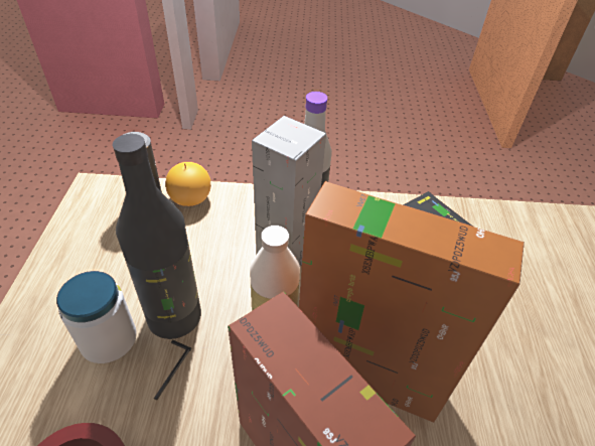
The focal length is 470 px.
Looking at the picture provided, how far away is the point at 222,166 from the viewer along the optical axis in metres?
2.345

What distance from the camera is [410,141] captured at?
8.397 feet

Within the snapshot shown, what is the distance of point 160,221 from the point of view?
0.508m

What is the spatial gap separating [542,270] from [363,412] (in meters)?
0.527

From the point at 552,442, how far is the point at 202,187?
0.612 metres

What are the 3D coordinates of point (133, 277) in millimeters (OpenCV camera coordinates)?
(-195, 65, 562)

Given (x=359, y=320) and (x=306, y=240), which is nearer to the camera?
(x=306, y=240)

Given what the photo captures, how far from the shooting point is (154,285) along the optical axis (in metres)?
0.558

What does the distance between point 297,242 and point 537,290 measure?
0.384 m

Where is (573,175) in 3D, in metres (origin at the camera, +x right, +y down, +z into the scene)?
(1.428, -0.245, 2.408)

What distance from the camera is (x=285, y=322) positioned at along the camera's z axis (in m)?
0.418

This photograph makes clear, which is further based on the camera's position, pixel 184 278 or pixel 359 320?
pixel 184 278

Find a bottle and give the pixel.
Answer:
[155, 246]

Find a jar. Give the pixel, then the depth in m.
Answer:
(97, 316), 0.548 m

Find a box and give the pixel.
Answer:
(404,292)

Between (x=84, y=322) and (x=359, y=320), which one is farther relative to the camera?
(x=84, y=322)

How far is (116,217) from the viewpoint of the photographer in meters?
0.801

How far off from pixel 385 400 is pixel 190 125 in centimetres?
219.2

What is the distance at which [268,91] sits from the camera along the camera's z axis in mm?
2865

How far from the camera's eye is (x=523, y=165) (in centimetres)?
245.0
